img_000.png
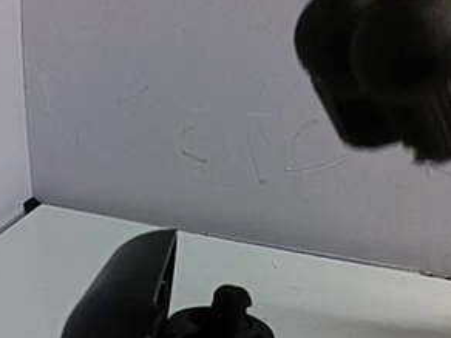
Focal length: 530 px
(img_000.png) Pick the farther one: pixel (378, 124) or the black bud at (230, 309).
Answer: the black bud at (230, 309)
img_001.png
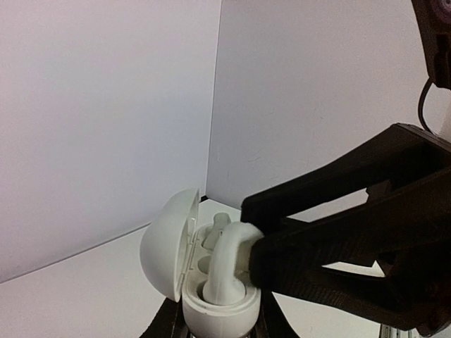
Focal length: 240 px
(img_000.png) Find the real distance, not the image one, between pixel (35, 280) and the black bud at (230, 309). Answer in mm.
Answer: ~628 millimeters
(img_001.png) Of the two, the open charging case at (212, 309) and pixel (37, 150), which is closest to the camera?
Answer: the open charging case at (212, 309)
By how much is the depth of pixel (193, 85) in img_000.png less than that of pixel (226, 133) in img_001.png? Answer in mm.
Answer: 159 millimeters
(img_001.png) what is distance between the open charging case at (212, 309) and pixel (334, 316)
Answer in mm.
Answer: ~511 millimeters
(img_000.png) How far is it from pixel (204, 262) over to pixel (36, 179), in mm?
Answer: ~373 millimeters
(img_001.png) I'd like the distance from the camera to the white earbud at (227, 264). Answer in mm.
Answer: ~67 millimeters
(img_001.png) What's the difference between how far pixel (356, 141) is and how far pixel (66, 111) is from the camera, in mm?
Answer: ~184 millimeters
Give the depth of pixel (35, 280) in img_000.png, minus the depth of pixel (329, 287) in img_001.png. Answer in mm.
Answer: 591 millimeters
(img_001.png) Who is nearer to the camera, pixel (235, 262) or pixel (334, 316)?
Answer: pixel (235, 262)
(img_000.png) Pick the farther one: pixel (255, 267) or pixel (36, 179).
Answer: pixel (36, 179)
